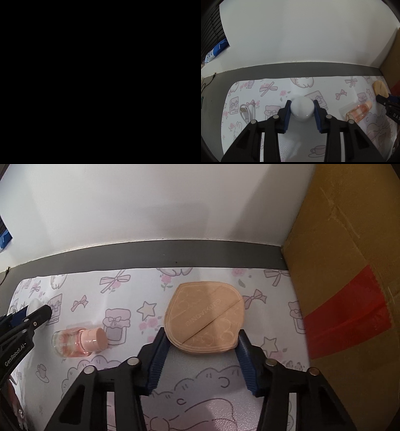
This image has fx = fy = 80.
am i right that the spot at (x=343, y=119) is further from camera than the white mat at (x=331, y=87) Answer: no
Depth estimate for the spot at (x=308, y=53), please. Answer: 17.0 centimeters
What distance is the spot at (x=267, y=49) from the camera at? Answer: 15.1 centimeters
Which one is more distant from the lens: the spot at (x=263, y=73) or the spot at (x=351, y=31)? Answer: the spot at (x=263, y=73)
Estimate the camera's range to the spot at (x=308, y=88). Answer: 14.6 centimeters
